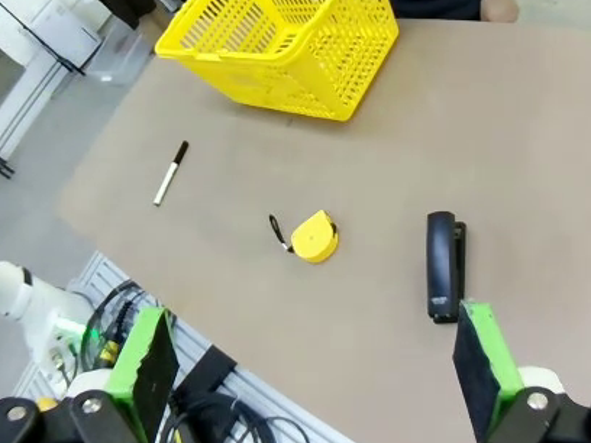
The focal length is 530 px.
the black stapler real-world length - 11.8 cm.
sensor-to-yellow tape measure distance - 66.8 cm.
